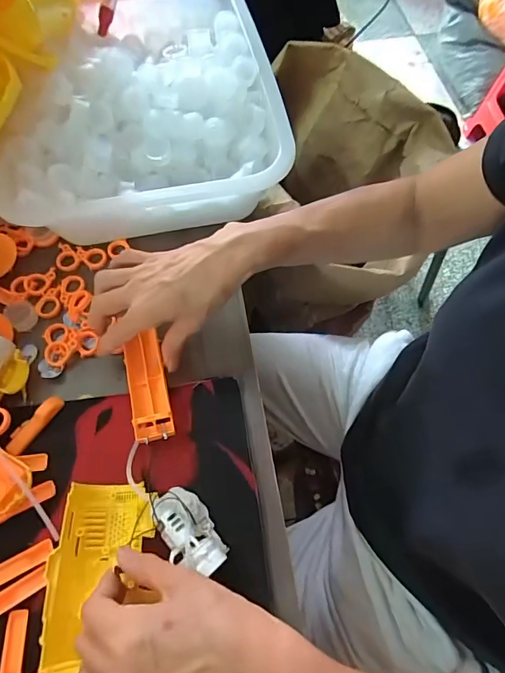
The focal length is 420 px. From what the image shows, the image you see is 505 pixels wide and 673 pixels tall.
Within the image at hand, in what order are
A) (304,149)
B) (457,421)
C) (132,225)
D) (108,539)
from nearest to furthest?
(457,421)
(108,539)
(132,225)
(304,149)

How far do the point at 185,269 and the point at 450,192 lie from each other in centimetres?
22.0

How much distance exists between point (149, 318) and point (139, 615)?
202 millimetres

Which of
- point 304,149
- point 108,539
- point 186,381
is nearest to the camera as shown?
point 108,539

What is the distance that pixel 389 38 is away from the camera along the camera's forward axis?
1682 millimetres

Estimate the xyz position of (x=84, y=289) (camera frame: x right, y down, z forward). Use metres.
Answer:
(-0.177, -0.050, 0.439)

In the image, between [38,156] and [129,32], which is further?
[129,32]

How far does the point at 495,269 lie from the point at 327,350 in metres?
0.303

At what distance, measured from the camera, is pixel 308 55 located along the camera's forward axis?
2.276 feet

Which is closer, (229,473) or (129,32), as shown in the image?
(229,473)

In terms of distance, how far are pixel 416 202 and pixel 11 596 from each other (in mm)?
463

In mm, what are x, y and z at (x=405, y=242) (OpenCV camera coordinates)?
(140, -86, 380)

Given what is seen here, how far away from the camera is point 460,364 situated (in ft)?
0.865

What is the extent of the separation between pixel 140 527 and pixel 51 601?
0.245 feet

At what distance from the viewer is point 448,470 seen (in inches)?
10.09

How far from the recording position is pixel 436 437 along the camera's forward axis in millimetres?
270

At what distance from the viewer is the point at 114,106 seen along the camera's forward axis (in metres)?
0.442

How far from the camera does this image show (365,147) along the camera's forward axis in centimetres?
66.8

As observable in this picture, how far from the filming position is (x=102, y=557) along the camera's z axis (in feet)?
1.087

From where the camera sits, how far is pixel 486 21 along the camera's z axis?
1.409m

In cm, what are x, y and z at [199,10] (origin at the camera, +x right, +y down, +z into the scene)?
(-6.9, -42.4, 54.0)

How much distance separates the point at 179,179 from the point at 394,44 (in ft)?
5.656

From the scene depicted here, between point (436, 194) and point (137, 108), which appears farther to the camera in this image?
point (137, 108)
